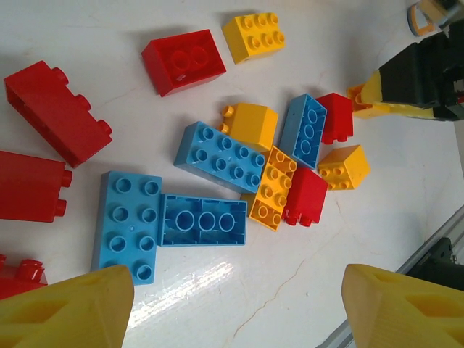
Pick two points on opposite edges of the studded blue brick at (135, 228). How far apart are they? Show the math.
Physical size ≈ 3.4 cm
Opposite edges: (96, 224), (157, 231)
Apparent size = √((157 − 96)² + (231 − 224)²) = 61 px
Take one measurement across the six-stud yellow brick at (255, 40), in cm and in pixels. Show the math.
Physical size ≈ 3.3 cm
Opposite edges: (247, 15), (261, 56)
Apparent size = √((261 − 247)² + (56 − 15)²) = 43 px
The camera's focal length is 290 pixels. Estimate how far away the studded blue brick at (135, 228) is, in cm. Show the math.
Distance from the camera = focal length × physical size / apparent size = 290 × 3.4 / 61 = 16.2 cm
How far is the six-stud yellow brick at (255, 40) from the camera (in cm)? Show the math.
Distance from the camera = focal length × physical size / apparent size = 290 × 3.3 / 43 = 22.3 cm
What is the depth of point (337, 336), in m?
0.291
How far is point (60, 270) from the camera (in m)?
0.155
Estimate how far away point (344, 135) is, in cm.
27.8
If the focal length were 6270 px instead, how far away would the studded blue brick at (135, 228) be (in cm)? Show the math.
Distance from the camera = focal length × physical size / apparent size = 6270 × 3.4 / 61 = 349.5 cm
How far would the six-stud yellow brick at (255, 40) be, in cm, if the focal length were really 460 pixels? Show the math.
Distance from the camera = focal length × physical size / apparent size = 460 × 3.3 / 43 = 35.3 cm
